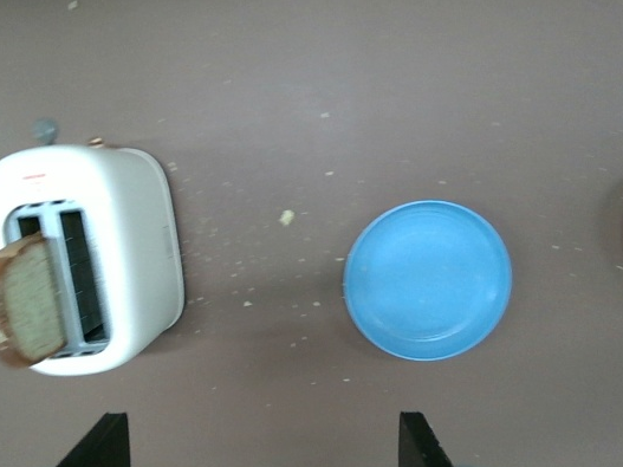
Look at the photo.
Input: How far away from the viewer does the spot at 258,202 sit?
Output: 56.9 cm
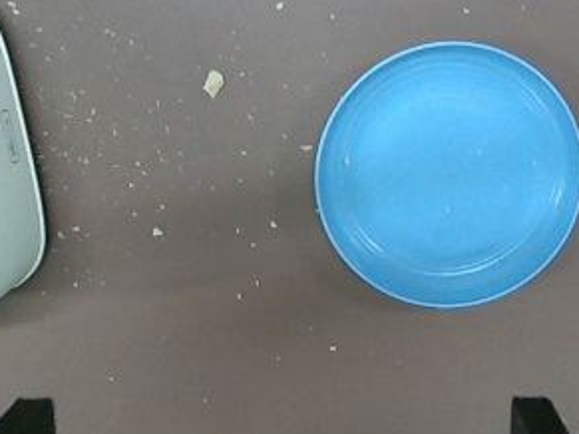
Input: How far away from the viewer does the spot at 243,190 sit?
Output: 58.9 cm
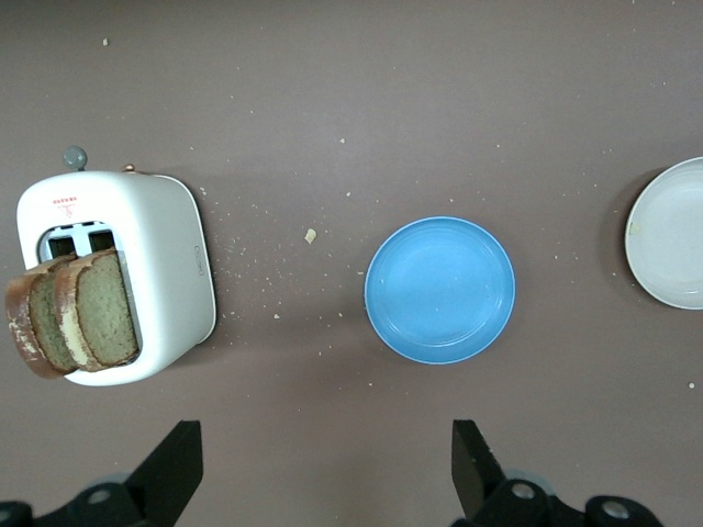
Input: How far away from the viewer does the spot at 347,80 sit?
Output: 54.6 cm
